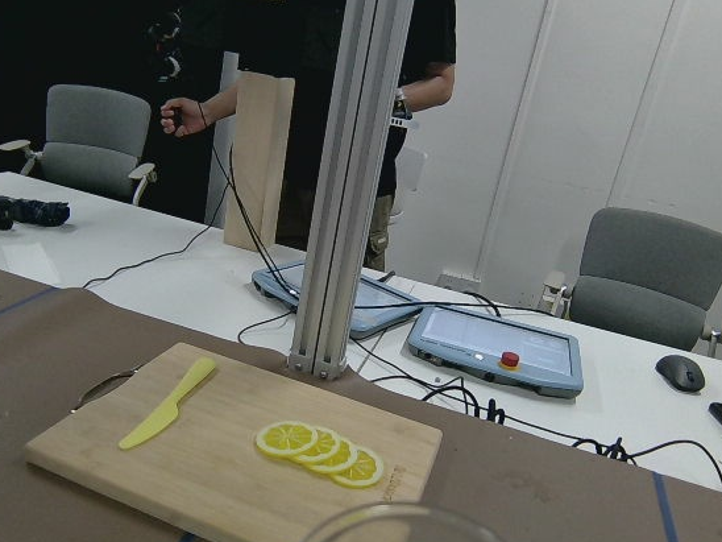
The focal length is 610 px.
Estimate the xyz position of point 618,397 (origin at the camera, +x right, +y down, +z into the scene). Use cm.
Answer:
(44.2, 21.8, 105.7)

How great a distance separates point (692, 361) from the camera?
1.178 m

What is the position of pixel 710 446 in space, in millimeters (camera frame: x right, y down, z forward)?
(543, 272, 956)

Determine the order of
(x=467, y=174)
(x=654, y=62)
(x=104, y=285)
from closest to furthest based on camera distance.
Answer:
(x=104, y=285) → (x=654, y=62) → (x=467, y=174)

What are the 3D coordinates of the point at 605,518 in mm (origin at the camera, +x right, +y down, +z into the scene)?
(236, 240, 593)

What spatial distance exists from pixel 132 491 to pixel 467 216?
7.362ft

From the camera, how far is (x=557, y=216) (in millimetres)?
2508

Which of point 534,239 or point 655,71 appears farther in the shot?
point 534,239

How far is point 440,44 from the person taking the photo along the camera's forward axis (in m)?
1.614

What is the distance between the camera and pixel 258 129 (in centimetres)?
134.4

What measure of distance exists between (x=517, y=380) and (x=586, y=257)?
1.274 m

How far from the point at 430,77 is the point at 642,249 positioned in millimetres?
969

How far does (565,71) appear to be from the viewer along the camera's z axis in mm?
2337

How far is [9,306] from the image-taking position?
2.532 feet

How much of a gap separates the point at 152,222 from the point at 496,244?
1.552 meters

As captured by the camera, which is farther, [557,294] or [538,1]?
[538,1]

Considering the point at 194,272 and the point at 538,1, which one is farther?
the point at 538,1

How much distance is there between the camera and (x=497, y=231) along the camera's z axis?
2.586 meters

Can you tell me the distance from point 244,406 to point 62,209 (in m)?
0.944

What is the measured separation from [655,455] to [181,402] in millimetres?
692

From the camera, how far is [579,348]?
1.133m

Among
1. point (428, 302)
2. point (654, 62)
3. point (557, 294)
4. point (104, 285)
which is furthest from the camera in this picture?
point (654, 62)

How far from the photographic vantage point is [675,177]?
92.67 inches
